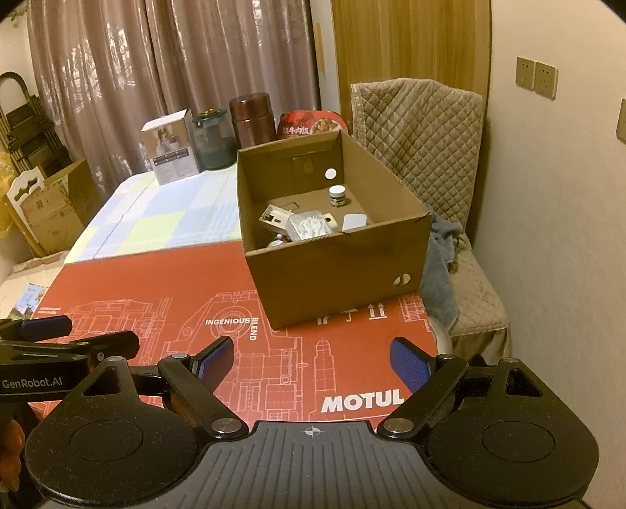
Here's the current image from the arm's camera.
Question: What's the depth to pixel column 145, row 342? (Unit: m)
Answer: It's roughly 0.380 m from the lens.

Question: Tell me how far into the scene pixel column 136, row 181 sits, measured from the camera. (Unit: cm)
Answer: Its depth is about 83.1 cm.

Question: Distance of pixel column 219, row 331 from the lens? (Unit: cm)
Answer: Depth: 38.6 cm.

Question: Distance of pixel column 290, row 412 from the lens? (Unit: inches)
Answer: Close to 11.6 in.

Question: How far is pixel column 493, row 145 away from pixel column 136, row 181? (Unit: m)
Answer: My estimate is 1.203 m.

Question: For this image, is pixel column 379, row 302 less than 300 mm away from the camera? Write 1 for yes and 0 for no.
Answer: 0

